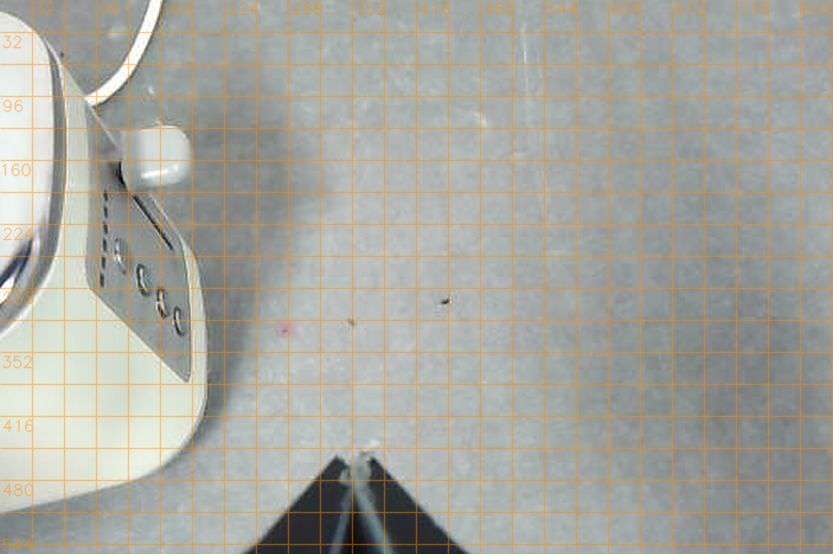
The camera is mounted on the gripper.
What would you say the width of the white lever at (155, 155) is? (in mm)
28

